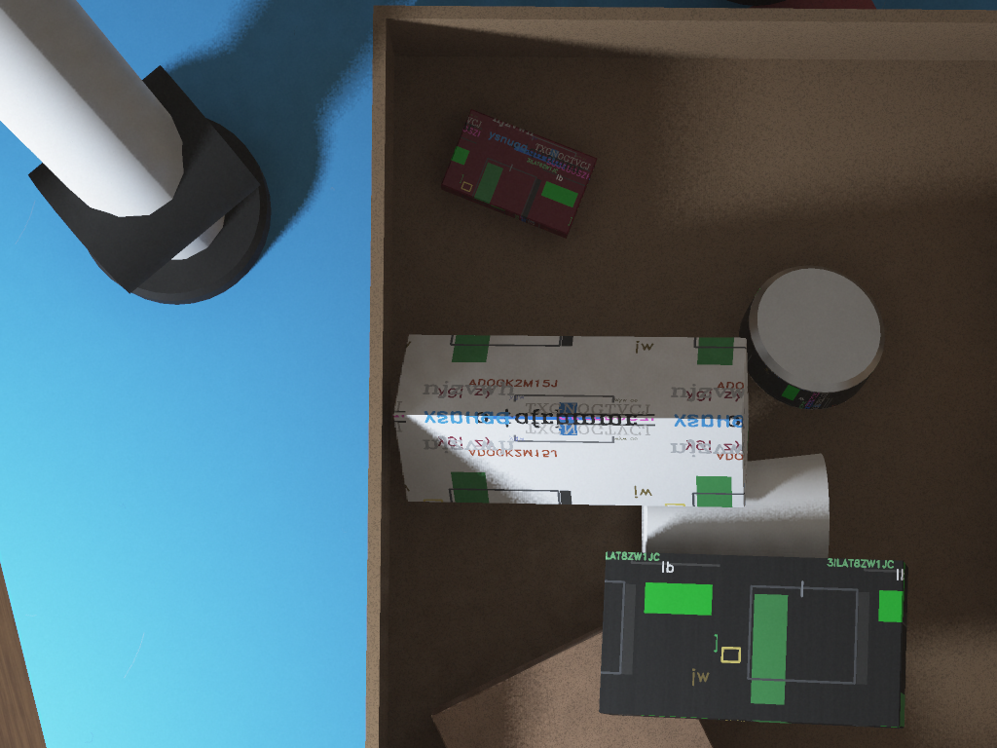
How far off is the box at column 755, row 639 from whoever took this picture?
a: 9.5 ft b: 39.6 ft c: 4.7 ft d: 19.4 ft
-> c
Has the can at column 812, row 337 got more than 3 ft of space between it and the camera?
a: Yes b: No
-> a
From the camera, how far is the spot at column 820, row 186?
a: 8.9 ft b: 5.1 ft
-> b
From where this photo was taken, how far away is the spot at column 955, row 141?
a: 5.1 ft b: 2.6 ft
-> a
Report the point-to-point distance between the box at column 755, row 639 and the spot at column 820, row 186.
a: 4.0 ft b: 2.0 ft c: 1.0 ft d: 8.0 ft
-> c
